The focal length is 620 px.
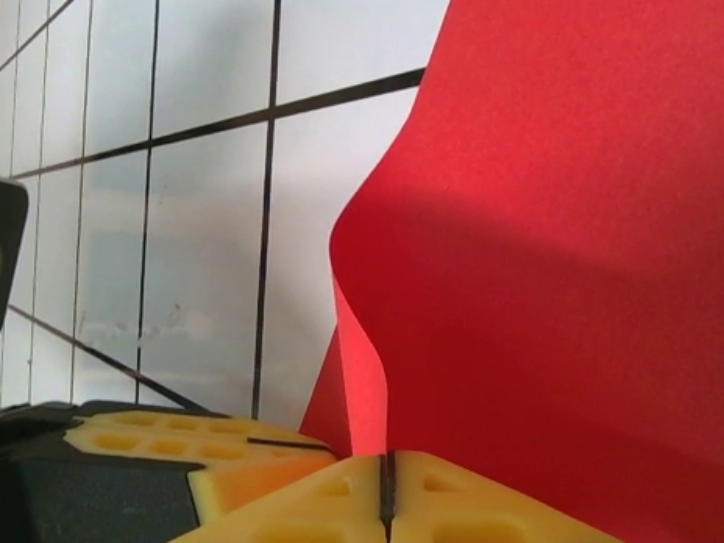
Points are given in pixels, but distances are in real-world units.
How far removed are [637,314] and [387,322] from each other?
0.190ft

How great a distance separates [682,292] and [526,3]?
0.199 ft

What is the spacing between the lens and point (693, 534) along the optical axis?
0.089m

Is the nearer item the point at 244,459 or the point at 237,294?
the point at 244,459

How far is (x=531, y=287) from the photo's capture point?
4.37 inches

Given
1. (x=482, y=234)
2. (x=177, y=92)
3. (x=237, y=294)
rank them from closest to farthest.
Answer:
1. (x=482, y=234)
2. (x=237, y=294)
3. (x=177, y=92)

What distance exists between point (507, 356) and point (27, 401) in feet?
1.353

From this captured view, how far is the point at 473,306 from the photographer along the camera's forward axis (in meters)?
0.121

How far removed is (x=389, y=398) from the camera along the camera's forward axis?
0.452 ft

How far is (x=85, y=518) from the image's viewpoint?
12.3 cm

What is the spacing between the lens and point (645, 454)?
9.5 centimetres

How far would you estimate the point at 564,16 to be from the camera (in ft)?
0.351

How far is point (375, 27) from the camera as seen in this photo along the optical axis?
151mm

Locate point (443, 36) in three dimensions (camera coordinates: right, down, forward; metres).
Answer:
(0.018, -0.050, 0.131)

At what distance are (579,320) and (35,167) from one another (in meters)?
0.429

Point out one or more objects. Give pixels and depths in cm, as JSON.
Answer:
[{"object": "paper", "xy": [610, 194], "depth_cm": 9.9}]

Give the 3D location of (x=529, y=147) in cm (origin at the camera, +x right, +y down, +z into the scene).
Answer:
(3.1, -2.3, 11.2)

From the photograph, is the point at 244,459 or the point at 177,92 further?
the point at 177,92
